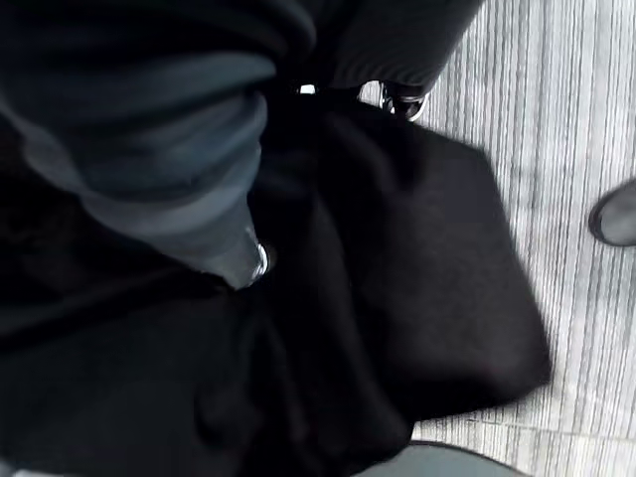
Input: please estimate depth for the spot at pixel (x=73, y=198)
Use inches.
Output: 2.6 inches.
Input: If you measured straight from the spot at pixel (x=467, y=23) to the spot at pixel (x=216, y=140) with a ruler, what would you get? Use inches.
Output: 2.7 inches.
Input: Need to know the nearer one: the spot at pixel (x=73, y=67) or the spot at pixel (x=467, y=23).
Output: The spot at pixel (x=73, y=67).
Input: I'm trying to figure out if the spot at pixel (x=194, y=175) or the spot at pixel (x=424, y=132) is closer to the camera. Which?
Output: The spot at pixel (x=194, y=175).
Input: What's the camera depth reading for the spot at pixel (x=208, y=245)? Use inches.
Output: 2.7 inches.
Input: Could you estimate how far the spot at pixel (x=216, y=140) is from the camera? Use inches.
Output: 2.0 inches.
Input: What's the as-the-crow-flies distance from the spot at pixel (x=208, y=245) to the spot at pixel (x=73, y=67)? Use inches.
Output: 1.5 inches.
